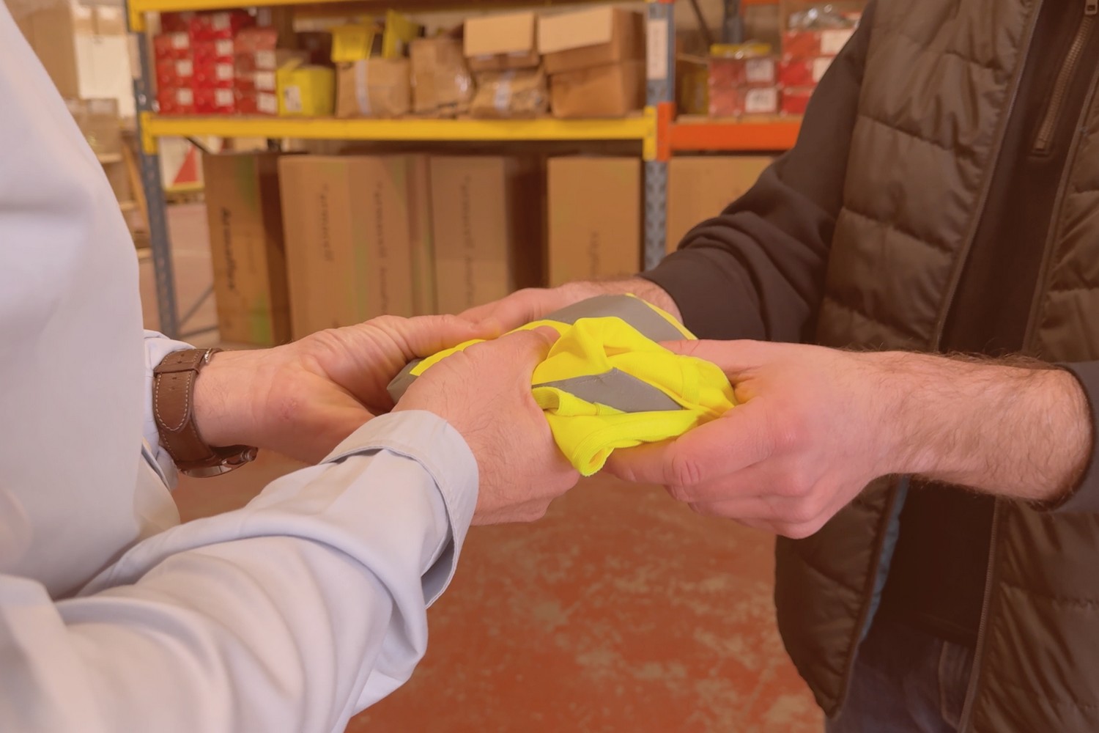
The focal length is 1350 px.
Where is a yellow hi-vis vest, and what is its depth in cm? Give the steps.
Pixel: (613, 378)
Edges: (406, 368), (732, 388)
Span in the image = sqrt((732 - 406)**2 + (388 - 368)**2) = 327 px
Actual span ~ 18.8 cm
Depth = focal length * actual span / span in the image = 1350 * 18.8 / 327 = 77.6 cm
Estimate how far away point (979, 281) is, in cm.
86.5
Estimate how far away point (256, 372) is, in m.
0.854
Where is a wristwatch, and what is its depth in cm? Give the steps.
Pixel: (184, 418)
Edges: (166, 356), (211, 475)
Span in the image = sqrt((211 - 166)**2 + (475 - 356)**2) = 127 px
Actual span ~ 7.8 cm
Depth = focal length * actual span / span in the image = 1350 * 7.8 / 127 = 82.9 cm
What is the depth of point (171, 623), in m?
0.593
